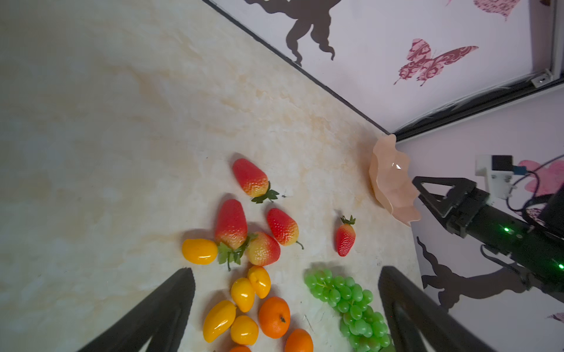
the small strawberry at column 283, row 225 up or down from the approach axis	down
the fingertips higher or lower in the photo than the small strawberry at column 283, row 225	lower
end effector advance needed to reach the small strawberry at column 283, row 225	16.2 centimeters
